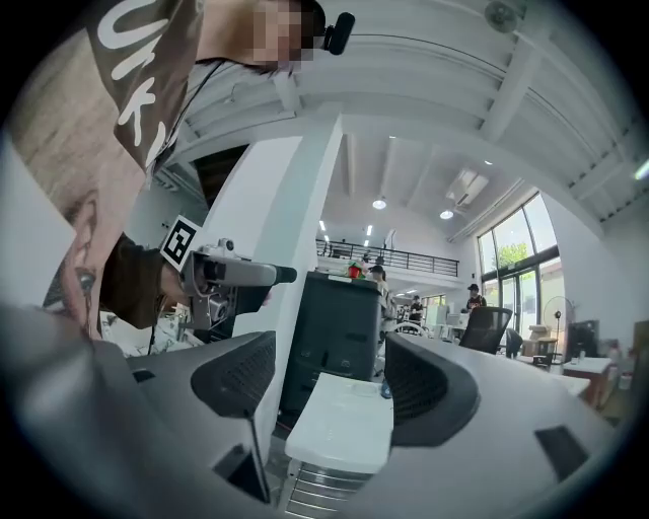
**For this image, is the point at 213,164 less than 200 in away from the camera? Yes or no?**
yes

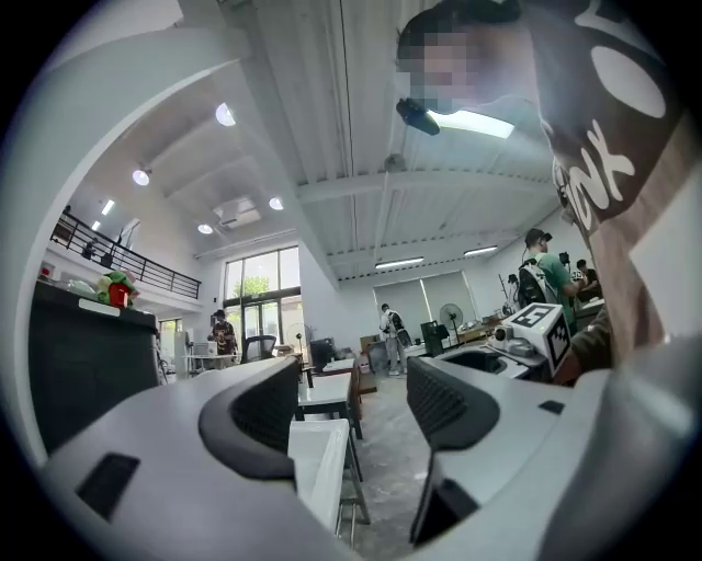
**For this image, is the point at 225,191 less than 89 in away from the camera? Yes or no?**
no

